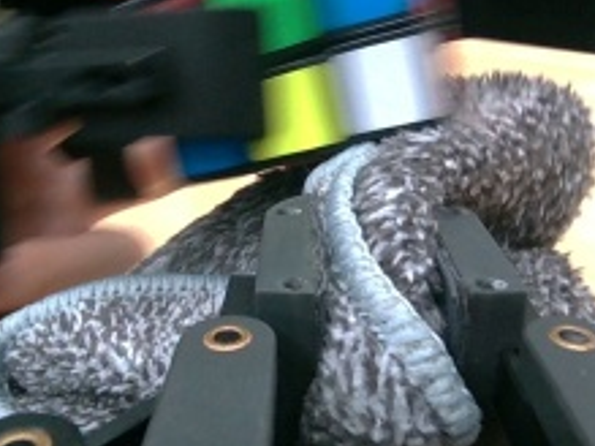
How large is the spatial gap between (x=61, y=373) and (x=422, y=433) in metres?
0.05

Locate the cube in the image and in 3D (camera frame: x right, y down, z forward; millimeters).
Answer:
(286,6), at (-2, -38, 102)

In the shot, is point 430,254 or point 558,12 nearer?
point 430,254

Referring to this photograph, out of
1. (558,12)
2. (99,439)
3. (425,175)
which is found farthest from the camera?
(558,12)

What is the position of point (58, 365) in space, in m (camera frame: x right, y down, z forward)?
(-0.035, 0.021, 0.089)

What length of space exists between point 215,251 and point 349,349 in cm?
3.7

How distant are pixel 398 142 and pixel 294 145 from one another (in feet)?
0.07

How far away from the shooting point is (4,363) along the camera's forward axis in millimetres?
90

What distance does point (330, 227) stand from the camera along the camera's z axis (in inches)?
3.51

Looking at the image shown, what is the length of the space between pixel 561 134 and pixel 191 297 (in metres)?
0.08

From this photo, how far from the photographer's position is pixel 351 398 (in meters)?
0.07

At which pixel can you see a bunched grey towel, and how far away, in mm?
(395, 333), 77 mm

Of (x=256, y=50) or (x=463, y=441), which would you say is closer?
(x=463, y=441)

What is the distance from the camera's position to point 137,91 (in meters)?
0.10

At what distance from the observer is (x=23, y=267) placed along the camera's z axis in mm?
147

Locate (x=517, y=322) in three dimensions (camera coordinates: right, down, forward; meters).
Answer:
(0.028, 0.013, 0.074)

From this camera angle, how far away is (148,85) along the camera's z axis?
0.329 ft

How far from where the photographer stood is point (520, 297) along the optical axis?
0.07 metres

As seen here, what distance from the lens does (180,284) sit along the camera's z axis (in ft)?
0.31
